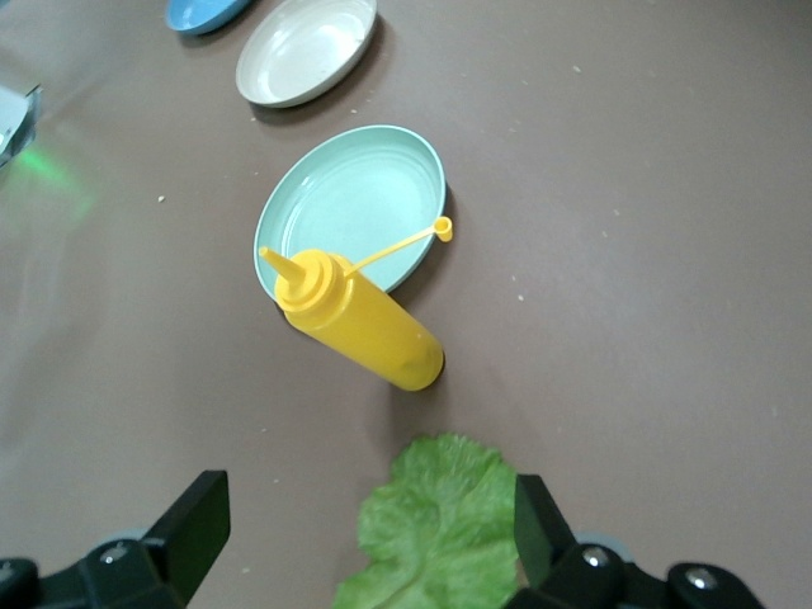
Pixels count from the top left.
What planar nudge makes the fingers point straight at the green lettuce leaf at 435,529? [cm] right: 2.9 and down: 10.2
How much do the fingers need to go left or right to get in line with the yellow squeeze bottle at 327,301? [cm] left: 3.0
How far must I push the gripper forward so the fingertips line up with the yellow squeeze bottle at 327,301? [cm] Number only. 9.6
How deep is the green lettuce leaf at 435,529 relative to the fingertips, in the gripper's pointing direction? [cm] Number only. 14.3
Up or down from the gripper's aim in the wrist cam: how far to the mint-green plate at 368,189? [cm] up: 13.6
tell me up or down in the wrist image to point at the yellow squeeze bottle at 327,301 up
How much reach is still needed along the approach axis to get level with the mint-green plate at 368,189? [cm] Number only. 32.8
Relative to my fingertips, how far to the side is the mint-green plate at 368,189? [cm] left: 2.6
